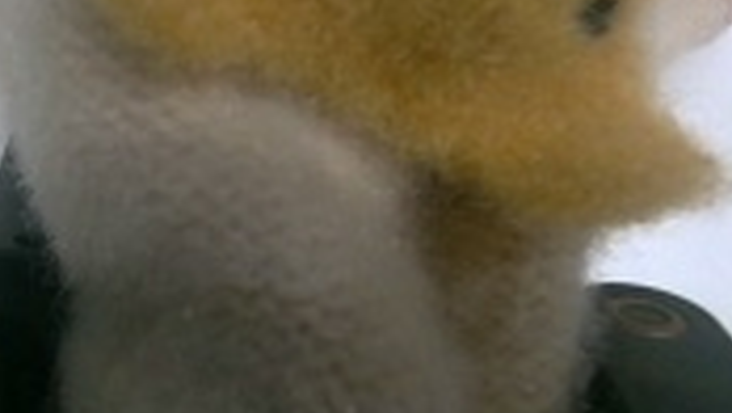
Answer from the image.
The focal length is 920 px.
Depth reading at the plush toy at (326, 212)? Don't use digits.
Six centimetres.
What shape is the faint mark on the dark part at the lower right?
The faint mark is a rounded ring, like an oval.
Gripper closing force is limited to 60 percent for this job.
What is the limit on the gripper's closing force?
The closing force is limited to 60 percent.
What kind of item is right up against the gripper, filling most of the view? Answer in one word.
Plush
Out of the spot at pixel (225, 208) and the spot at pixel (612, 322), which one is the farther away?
The spot at pixel (612, 322).
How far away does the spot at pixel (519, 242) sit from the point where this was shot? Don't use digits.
Seven centimetres.
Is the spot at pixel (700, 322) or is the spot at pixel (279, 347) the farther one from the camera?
The spot at pixel (700, 322).
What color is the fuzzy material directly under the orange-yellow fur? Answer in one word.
Gray
